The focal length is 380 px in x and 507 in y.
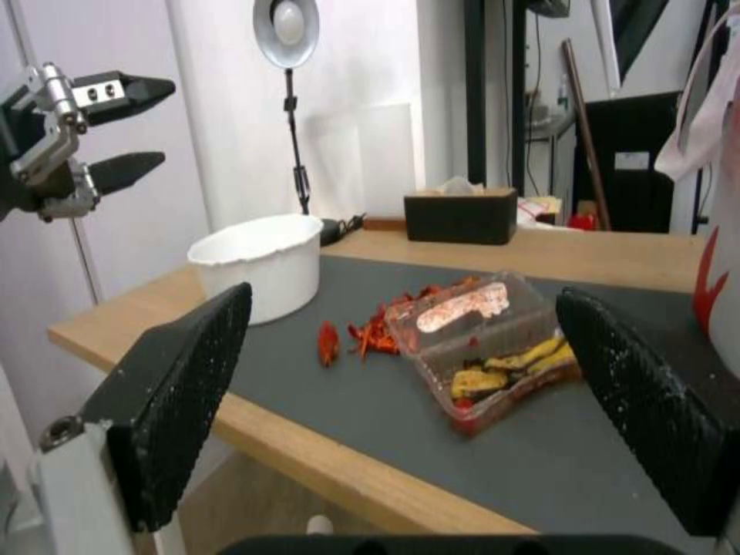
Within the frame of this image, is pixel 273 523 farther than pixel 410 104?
Yes

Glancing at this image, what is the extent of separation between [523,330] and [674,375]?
39.4 cm

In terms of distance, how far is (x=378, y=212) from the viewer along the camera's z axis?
101.5 centimetres

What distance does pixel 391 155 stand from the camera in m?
0.933

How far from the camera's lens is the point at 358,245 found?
0.907m

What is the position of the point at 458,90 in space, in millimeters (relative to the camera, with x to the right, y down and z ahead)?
(249, -406, 1075)

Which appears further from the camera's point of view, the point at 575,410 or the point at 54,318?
the point at 54,318

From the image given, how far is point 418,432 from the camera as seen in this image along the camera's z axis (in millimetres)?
372

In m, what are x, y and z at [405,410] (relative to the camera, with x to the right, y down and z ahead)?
(0.036, 0.106, 0.399)

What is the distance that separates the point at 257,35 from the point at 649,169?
2516 mm

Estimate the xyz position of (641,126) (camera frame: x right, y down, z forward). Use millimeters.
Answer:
(1650, -700, 2269)

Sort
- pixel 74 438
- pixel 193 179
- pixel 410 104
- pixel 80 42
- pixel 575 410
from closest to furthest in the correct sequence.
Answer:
pixel 74 438 < pixel 575 410 < pixel 410 104 < pixel 80 42 < pixel 193 179

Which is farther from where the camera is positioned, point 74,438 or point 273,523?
point 273,523

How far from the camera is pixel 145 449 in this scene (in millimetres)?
71

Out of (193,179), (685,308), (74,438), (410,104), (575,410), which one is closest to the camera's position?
(74,438)

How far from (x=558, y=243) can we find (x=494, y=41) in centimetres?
66.5

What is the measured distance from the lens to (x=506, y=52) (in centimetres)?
130.9

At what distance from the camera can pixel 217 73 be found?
1.241m

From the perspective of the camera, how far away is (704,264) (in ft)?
1.410

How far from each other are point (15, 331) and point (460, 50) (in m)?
1.384

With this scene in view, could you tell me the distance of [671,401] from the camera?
0.077m

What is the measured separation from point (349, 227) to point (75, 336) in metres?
0.607

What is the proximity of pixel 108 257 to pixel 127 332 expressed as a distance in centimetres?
68.9
